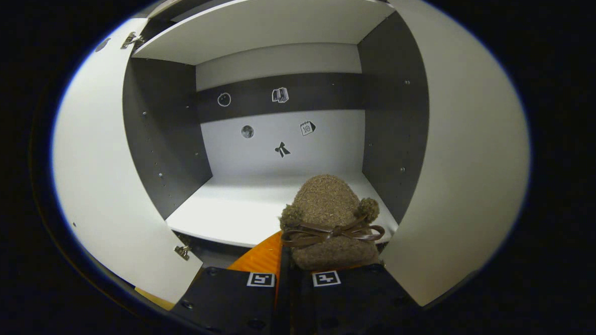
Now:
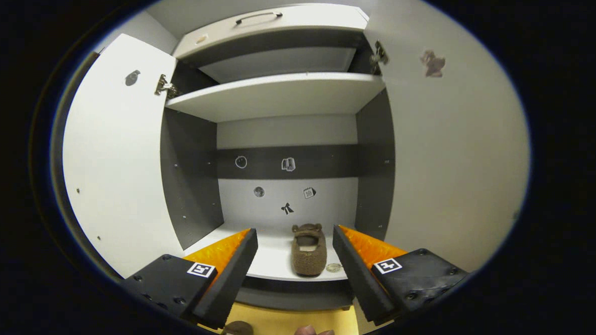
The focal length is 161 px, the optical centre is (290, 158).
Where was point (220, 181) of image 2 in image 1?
[203, 125]
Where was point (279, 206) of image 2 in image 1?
[273, 147]
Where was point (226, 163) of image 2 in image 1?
[207, 104]
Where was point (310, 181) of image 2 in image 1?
[307, 114]
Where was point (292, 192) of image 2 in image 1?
[287, 128]
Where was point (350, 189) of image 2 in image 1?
[356, 123]
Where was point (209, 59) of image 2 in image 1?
[181, 1]
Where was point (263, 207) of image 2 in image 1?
[254, 150]
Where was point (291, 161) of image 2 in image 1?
[283, 91]
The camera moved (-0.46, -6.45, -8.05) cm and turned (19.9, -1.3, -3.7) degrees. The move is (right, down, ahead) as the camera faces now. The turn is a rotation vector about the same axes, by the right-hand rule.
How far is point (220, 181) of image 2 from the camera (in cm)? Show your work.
Match in image 1: (203, 125)
Lens distortion: too large to triangulate
Depth by eye: about 57.3 cm
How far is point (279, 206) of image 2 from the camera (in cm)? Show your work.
Match in image 1: (273, 147)
Lens distortion: too large to triangulate
Depth by eye: about 54.4 cm
